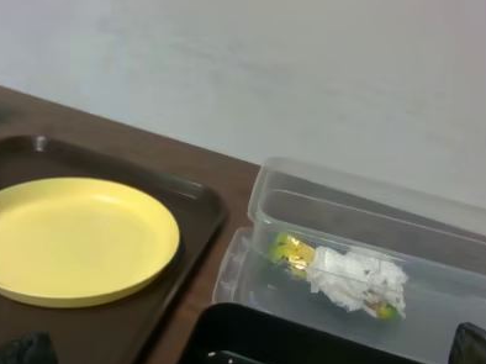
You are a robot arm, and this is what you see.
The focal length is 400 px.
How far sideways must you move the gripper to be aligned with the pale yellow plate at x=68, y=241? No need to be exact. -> Probably 7 in to the left.
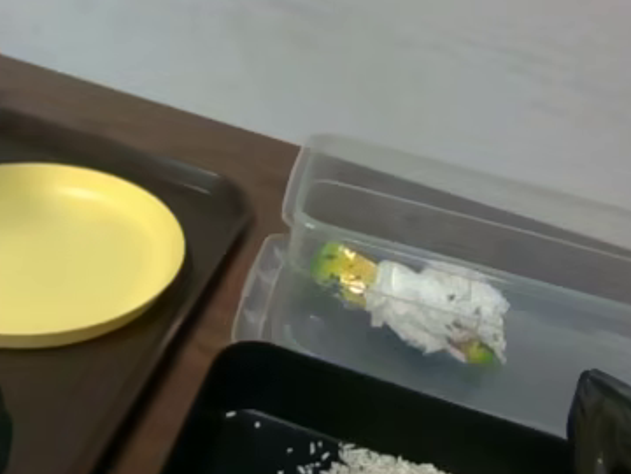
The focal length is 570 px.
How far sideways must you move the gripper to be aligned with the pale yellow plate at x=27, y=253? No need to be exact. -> Probably 7 in to the left.
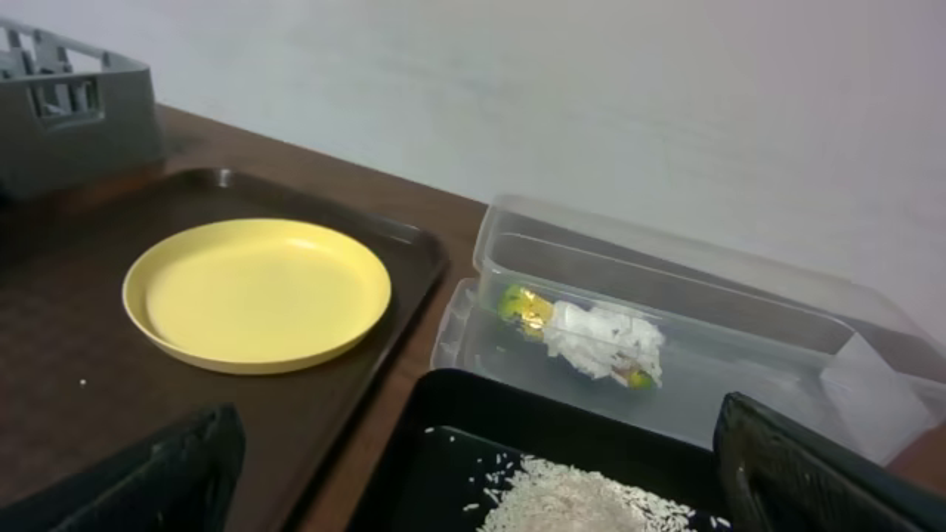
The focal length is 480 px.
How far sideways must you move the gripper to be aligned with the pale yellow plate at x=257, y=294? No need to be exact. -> Probably 7 in to the left.
